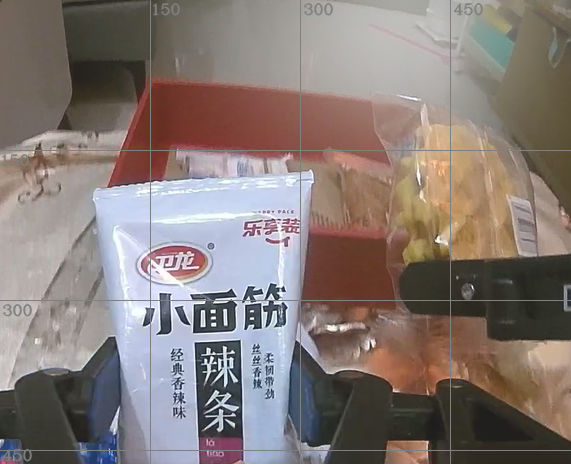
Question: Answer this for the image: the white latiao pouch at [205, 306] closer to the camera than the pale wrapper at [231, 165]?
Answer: Yes

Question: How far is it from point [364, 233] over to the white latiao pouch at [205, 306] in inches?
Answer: 6.5 inches

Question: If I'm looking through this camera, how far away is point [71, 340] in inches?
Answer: 10.5 inches

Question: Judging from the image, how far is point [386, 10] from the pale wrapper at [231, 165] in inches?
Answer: 65.6 inches

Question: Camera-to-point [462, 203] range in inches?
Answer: 6.6 inches

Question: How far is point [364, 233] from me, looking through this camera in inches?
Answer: 11.1 inches

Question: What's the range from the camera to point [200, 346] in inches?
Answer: 5.1 inches

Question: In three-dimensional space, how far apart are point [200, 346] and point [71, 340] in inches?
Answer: 7.0 inches

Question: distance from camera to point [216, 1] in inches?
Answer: 61.9 inches

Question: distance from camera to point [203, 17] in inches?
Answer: 56.3 inches

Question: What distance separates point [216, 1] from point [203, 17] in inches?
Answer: 7.7 inches

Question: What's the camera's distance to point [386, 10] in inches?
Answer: 69.5 inches

